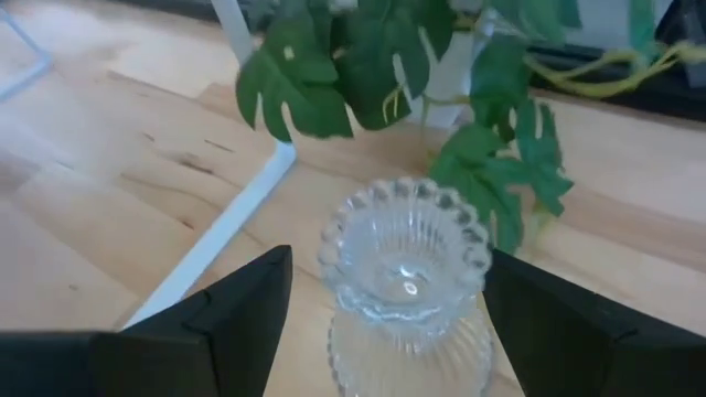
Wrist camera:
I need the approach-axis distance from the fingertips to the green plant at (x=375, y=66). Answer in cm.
6.2 centimetres

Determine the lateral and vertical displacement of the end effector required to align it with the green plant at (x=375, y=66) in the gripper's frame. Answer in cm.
left by 0.2 centimetres, up by 5.6 centimetres

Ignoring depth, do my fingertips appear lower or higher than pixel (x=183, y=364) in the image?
higher

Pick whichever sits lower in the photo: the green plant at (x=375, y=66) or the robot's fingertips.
the robot's fingertips

